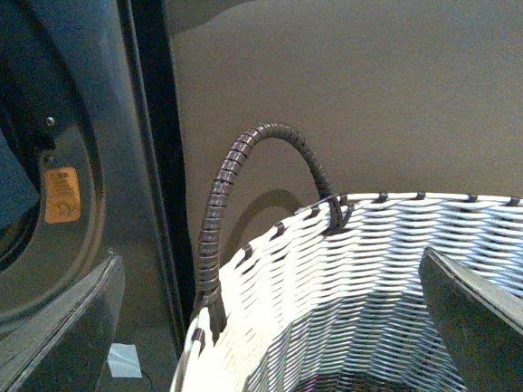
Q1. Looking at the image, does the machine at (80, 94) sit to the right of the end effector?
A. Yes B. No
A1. B

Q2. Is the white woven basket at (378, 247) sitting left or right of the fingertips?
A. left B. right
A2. B

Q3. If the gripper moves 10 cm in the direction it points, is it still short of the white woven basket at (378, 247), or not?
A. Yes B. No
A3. A

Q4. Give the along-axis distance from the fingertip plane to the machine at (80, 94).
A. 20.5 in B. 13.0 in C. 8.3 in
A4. C

